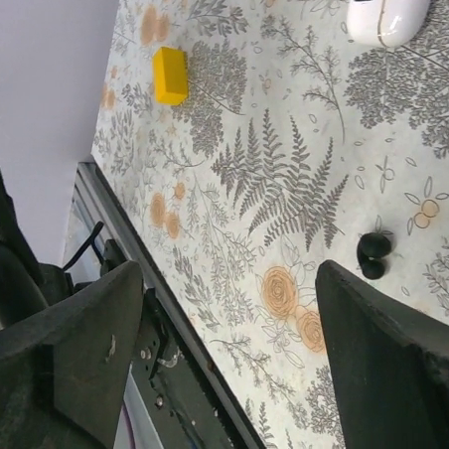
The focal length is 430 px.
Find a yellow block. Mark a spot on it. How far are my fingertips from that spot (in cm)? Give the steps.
Where the fingertips would meet: at (229, 268), depth: about 14.9 cm
Yellow block: at (170, 64), depth: about 42.5 cm
Forward = object depth - fingertip depth = 42.5 - 14.9 = 27.6 cm
Right of the fingertips: about -6.0 cm
Down from the fingertips: about -16.8 cm
Distance = sqrt(forward^2 + right^2 + down^2) = sqrt(27.6^2 + (-6.0)^2 + (-16.8)^2) = 32.9 cm
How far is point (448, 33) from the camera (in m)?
0.22
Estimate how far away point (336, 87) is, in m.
0.28
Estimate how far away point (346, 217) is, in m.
0.27
